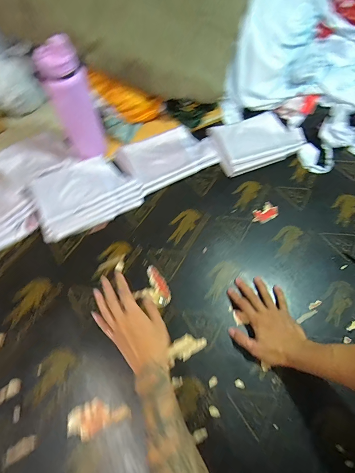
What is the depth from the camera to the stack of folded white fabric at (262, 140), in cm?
82.7
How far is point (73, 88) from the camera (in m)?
0.62
